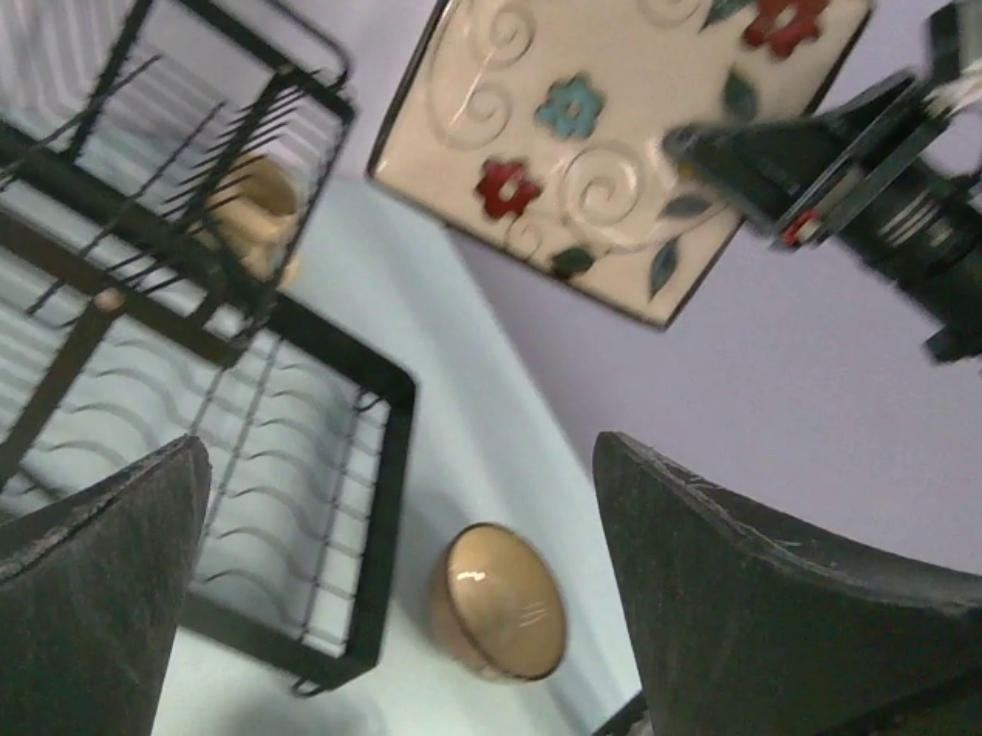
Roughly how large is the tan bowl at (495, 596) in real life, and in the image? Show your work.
Real size: about 12.9 cm
Edges: (498, 526), (498, 679)
Size in the image = 679 - 526 = 153 px
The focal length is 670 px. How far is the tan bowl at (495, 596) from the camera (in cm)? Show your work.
Depth = focal length * real size / size in the image = 670 * 12.9 / 153 = 56.5 cm
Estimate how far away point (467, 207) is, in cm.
38.9
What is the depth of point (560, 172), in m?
0.389
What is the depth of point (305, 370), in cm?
60.5
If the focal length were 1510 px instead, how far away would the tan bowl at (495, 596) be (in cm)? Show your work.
Depth = focal length * real size / size in the image = 1510 * 12.9 / 153 = 127.3 cm
